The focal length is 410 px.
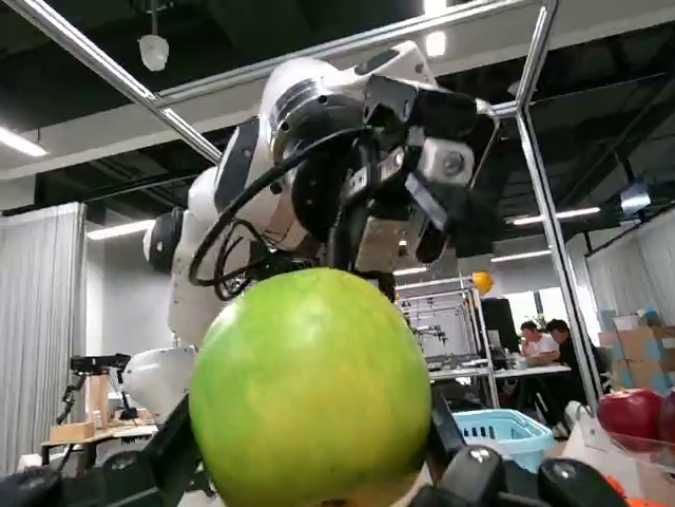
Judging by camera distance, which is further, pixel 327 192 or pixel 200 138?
pixel 200 138

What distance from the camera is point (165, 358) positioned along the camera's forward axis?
0.784 m

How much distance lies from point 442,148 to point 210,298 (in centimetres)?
34.0

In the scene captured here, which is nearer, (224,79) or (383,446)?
(383,446)

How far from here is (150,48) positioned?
2005 millimetres

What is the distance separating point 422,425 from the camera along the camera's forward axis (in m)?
0.116

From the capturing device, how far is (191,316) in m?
0.465

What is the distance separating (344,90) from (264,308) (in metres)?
0.186

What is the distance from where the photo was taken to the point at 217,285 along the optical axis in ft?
1.234

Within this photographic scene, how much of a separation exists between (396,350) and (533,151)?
149.9cm

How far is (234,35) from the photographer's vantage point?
251.8 cm

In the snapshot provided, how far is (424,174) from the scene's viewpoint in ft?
0.587

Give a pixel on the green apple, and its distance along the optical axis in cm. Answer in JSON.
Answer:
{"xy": [311, 385], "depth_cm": 10.5}

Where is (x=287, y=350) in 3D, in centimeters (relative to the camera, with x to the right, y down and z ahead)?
(-1.4, 2.5, 10.9)

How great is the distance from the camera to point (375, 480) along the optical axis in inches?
4.16

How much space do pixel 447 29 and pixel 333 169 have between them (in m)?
1.014

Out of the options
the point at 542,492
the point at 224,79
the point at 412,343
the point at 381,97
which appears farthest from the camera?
the point at 224,79

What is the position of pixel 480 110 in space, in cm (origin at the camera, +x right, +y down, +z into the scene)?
(6.6, -6.8, 18.9)
